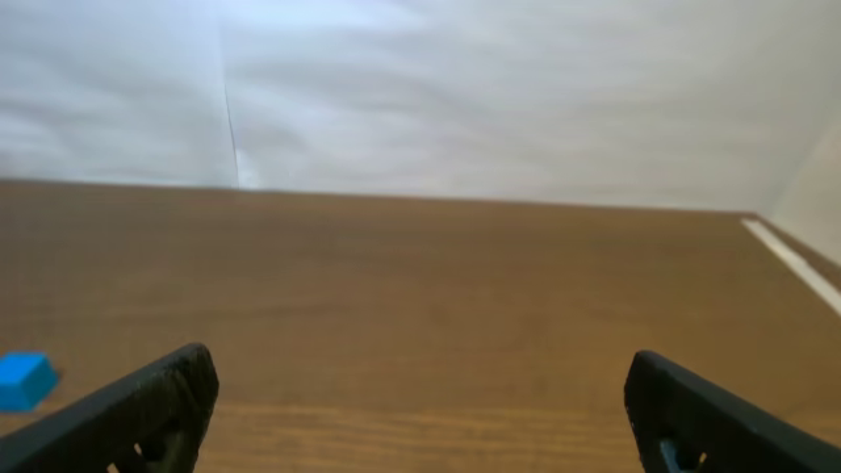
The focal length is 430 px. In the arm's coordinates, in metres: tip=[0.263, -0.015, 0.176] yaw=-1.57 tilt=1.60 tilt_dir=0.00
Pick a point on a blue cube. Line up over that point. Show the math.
Blue cube: at (28, 375)
Where the gripper would land: below the picture
Error right in the picture ~ -0.258 m
Error up in the picture ~ 0.137 m
Picture right, in the arm's axes = (cos(yaw), sin(yaw)) = (cos(-1.57), sin(-1.57)) = (0.001, -1.000)
Picture up, in the arm's axes = (-sin(yaw), cos(yaw)) = (1.000, 0.001)
Move = error right * picture right + error up * picture up = -0.258 * (0.001, -1.000) + 0.137 * (1.000, 0.001) = (0.137, 0.258) m
Goal = tip + move = (0.263, -0.015) + (0.137, 0.258) = (0.400, 0.243) m
Length of the move = sqrt(0.137**2 + 0.258**2) = 0.292 m
Lined up already (within 0.02 m)? 0.292 >= 0.02, so no
